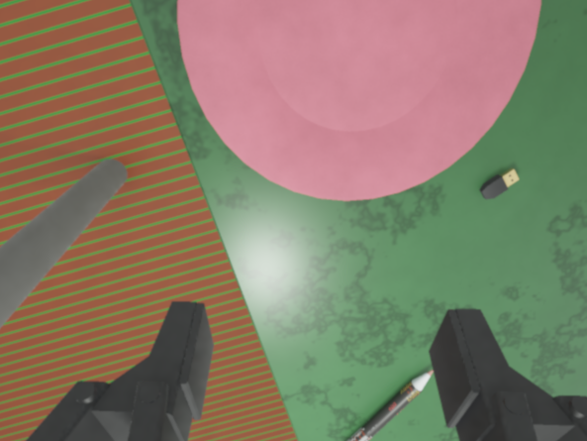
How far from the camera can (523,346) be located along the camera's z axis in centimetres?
45.8

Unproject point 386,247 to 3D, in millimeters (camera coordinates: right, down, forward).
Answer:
(88, 25, 389)

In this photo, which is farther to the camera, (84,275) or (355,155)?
(84,275)

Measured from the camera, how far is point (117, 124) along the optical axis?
3.935 ft

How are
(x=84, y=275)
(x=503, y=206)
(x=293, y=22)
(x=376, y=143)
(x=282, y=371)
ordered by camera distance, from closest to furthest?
(x=293, y=22)
(x=376, y=143)
(x=503, y=206)
(x=282, y=371)
(x=84, y=275)

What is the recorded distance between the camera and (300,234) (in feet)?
1.229

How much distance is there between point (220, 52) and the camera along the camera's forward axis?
296mm

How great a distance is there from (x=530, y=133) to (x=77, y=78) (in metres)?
1.167

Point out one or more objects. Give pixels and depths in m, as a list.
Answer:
- USB stick (498, 184): 0.366 m
- plate (354, 74): 0.319 m
- marker (386, 413): 0.460 m

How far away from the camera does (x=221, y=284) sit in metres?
1.453

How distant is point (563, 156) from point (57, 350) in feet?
5.454

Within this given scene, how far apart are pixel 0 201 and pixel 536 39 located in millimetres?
1436

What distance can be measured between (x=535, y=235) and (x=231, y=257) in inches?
11.49

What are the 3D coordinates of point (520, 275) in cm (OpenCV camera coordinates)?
(22.9, 5.6, 41.8)

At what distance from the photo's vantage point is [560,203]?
38.9 centimetres

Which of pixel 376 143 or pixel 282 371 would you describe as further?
pixel 282 371

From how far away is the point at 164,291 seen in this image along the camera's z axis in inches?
56.76

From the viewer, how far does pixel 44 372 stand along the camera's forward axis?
152.8cm
